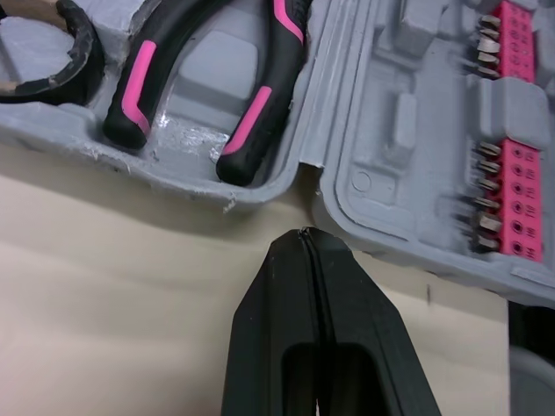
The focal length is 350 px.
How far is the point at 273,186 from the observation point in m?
0.10

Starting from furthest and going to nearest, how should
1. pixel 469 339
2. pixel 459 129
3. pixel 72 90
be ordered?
pixel 459 129
pixel 469 339
pixel 72 90

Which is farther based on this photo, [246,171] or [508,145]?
[508,145]

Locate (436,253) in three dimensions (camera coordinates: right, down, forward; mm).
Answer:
(51, 15, 110)

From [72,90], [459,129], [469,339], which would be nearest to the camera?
[72,90]

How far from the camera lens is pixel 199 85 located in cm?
11.8

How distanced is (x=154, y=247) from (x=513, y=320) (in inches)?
5.19

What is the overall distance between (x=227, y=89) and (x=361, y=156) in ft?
0.17

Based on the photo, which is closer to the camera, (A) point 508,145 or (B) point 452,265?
(B) point 452,265

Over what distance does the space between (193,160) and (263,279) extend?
5.4 centimetres

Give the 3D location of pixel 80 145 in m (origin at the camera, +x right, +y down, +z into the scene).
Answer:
(-0.052, -0.017, 0.090)

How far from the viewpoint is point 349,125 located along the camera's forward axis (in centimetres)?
11.8

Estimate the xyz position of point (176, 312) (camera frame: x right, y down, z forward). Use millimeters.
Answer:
(-32, 33, 106)

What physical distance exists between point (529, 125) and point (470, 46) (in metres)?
0.05

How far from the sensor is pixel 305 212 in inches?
4.77

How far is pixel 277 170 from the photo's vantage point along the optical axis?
109mm

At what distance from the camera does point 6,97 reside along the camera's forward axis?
9.2 centimetres

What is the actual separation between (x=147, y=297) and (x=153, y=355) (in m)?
0.02

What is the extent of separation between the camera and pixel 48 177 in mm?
104

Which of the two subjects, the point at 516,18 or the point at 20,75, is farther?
the point at 516,18

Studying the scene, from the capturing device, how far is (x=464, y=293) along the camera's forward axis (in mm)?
126

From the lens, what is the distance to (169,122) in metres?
0.11

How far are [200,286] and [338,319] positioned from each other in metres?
0.06
